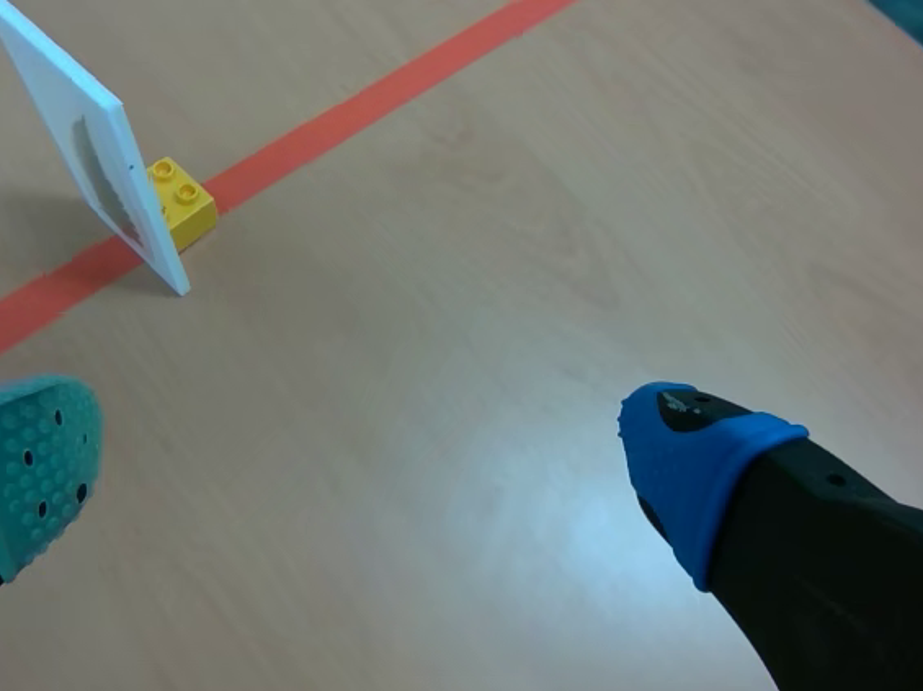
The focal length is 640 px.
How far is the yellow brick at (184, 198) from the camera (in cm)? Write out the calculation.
Actual span ≈ 3.7 cm
Endpoints: (169, 157), (199, 238)
Span in the image = √((199 − 169)² + (238 − 157)²) = 86 px
Distance = focal length × actual span / span in the image = 640 × 3.7 / 86 = 27.5 cm
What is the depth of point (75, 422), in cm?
10.2
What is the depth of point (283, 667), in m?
0.25
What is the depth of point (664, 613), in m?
0.27
